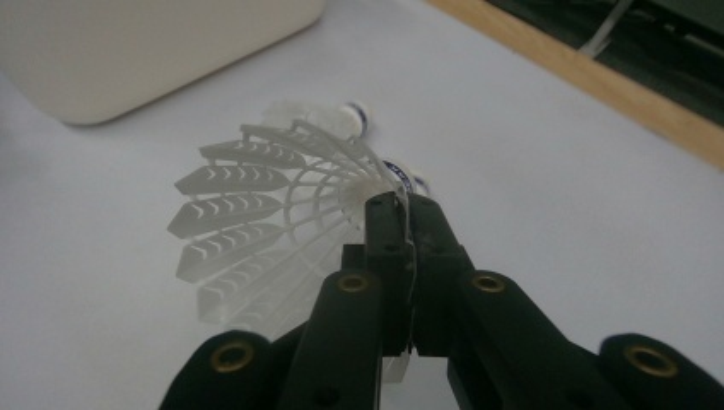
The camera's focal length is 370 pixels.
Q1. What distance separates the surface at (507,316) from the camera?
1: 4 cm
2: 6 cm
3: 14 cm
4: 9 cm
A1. 2

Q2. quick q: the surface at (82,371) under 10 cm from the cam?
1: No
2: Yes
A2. 1

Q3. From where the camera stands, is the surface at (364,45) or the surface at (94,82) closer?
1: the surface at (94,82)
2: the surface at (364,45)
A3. 1

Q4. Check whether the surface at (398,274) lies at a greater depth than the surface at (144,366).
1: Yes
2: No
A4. 2

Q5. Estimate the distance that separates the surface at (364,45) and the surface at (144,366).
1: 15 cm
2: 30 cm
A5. 2

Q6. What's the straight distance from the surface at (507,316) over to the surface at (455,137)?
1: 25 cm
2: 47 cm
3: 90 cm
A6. 1

